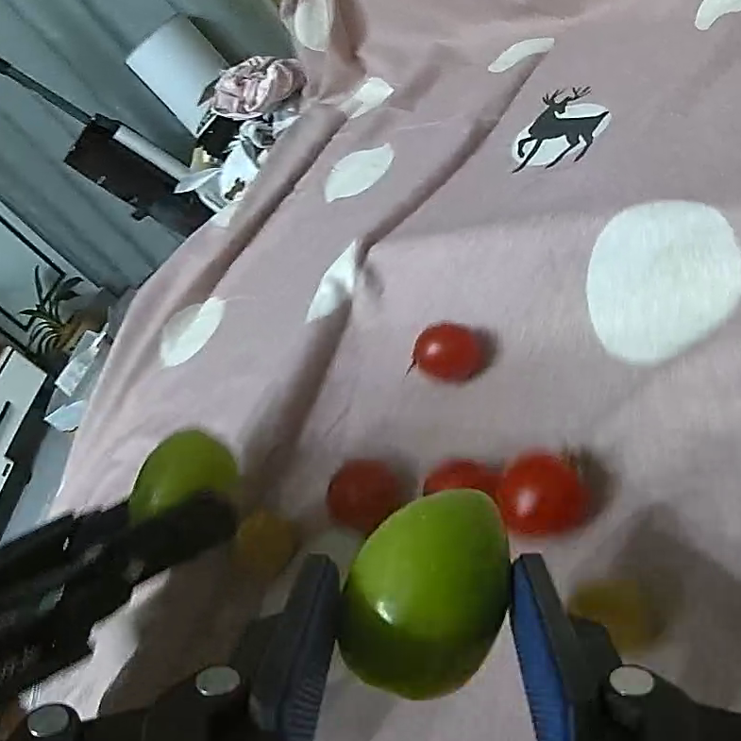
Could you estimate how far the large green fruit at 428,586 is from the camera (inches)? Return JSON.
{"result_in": 4}
